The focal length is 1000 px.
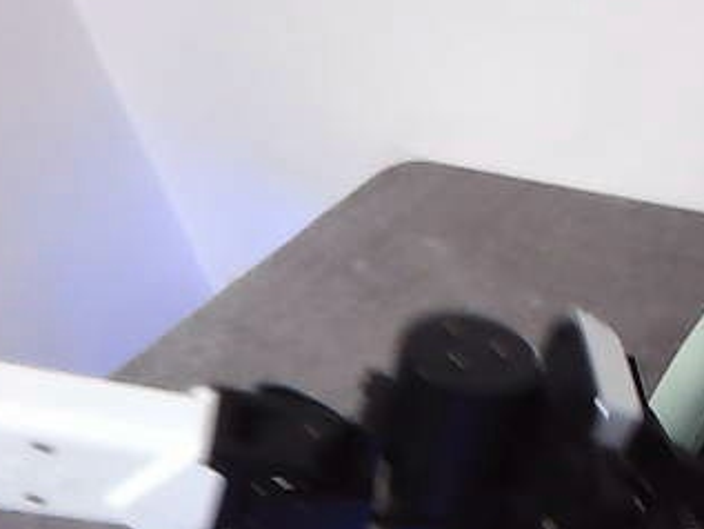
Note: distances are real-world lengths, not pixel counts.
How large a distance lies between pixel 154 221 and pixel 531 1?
3.095ft

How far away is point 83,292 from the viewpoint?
1.74 meters

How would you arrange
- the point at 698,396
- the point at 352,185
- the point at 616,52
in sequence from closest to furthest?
1. the point at 698,396
2. the point at 616,52
3. the point at 352,185

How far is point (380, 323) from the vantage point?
1024mm

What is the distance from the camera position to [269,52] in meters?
1.37

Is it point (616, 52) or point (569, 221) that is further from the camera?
point (569, 221)

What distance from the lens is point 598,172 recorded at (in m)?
1.10

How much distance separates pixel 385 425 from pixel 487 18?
709 mm

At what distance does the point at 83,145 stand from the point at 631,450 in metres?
1.37

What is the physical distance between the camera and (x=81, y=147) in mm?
1669

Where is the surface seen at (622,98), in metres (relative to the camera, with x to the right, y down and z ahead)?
(0.276, -0.170, 1.020)

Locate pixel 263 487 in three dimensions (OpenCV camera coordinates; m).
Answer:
(-0.039, 0.099, 0.443)

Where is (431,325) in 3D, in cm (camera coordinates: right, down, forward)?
(3.7, 2.8, 46.9)

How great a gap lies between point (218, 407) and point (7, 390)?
83 mm

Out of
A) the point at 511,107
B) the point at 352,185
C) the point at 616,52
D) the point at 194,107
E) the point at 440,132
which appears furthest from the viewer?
the point at 194,107

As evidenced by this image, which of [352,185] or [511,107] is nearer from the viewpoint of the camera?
[511,107]

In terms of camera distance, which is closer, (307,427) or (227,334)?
(307,427)

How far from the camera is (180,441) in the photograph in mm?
429

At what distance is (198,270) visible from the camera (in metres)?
1.88

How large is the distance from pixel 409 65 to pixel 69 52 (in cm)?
64.4

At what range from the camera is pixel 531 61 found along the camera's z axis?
1073 millimetres

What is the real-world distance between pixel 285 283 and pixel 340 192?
0.34 meters

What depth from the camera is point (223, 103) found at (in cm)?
150.8
